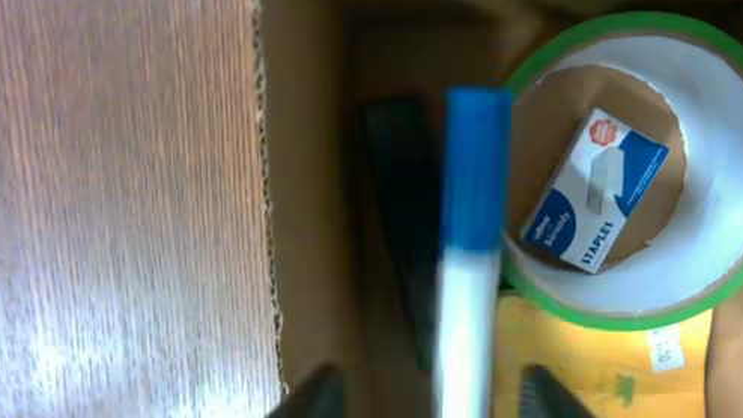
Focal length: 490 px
For someone facing the lens head-on, which arm, right or left, would have to reach across their body to touch the green tape roll?
Right
Suppose the green tape roll leans over sideways onto the blue cap near (477, 107). Which side of the green tape roll should be propped, right or left, camera's view?
Left
